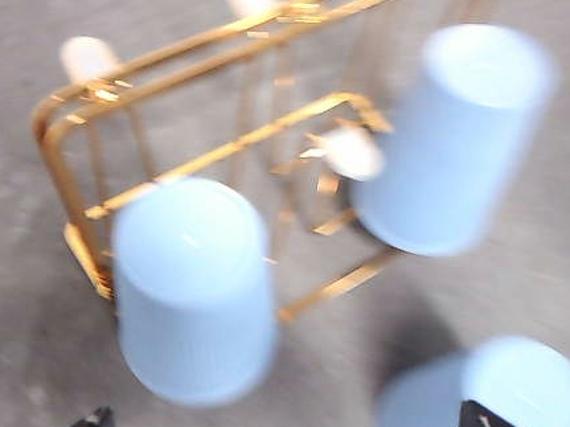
Q: Point to the rack, then give the depth in metres.
A: (48, 124), 0.226 m
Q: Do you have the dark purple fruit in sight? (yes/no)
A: no
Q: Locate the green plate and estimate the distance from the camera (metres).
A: green plate not visible
Q: Is a table cup visible? (yes/no)
A: yes
